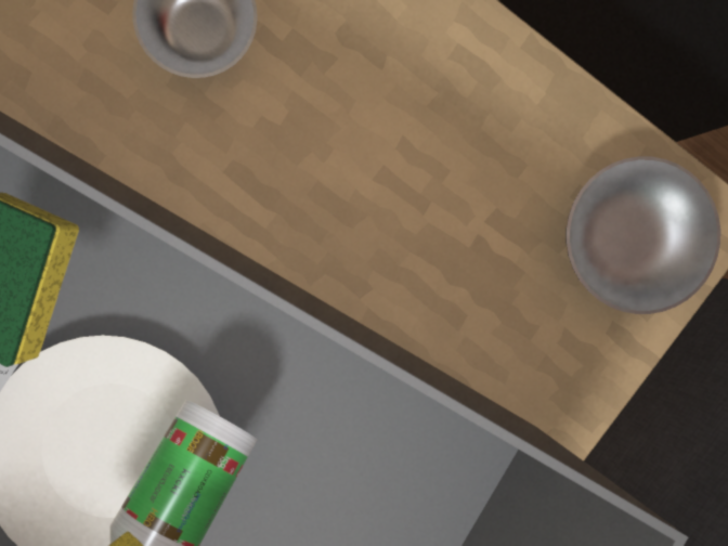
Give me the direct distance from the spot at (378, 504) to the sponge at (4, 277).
0.367 m
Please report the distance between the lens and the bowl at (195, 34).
0.519 m
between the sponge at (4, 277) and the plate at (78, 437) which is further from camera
The plate
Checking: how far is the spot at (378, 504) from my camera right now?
0.544 m
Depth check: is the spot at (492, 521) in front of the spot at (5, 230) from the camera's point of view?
No
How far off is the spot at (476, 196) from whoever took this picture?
0.550 m
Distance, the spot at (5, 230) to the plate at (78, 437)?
0.223 m
